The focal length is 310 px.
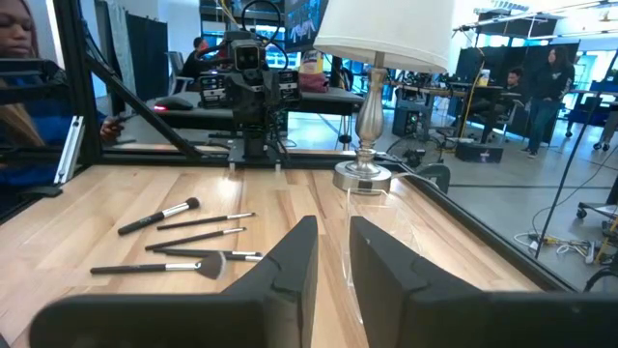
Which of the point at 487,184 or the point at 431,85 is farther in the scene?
the point at 431,85

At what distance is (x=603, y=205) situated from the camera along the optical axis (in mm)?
2631

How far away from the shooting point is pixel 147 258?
1.296ft

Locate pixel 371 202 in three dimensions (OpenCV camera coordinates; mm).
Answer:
(126, 51, 612)

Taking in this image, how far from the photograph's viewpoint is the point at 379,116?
63.4 centimetres

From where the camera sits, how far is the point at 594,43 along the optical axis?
4.18m

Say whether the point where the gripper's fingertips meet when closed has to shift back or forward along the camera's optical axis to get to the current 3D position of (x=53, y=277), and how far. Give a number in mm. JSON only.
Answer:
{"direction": "forward", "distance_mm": 240}

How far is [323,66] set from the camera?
1275 millimetres

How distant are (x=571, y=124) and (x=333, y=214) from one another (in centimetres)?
578.4

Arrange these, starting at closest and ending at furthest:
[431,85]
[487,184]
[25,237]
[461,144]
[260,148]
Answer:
[25,237], [260,148], [487,184], [461,144], [431,85]

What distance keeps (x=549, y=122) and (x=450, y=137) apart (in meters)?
1.55

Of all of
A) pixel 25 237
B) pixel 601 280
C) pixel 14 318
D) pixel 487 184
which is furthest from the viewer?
pixel 487 184

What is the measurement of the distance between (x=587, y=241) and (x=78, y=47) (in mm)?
3041

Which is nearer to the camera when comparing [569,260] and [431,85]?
[569,260]

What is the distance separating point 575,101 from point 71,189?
20.028 ft

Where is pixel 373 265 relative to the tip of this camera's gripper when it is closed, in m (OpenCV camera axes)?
(0.006, 0.004, -0.030)

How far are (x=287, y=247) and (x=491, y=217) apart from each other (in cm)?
288.8

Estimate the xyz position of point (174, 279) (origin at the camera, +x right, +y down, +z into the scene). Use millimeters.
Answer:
(-154, 121, 363)

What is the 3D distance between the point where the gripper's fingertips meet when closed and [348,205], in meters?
0.49

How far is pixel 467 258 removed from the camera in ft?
1.48

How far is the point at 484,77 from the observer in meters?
4.21

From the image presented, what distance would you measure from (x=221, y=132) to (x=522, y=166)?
4160 millimetres

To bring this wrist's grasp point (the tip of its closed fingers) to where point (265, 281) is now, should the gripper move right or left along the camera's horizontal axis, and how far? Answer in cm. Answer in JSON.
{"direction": "left", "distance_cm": 1.9}

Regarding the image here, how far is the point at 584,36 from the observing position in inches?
163.82

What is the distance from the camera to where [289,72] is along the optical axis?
59.0cm

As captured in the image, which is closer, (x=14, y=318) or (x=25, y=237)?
(x=14, y=318)

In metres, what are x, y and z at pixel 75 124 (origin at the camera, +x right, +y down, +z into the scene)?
(-0.475, -0.107, 0.640)
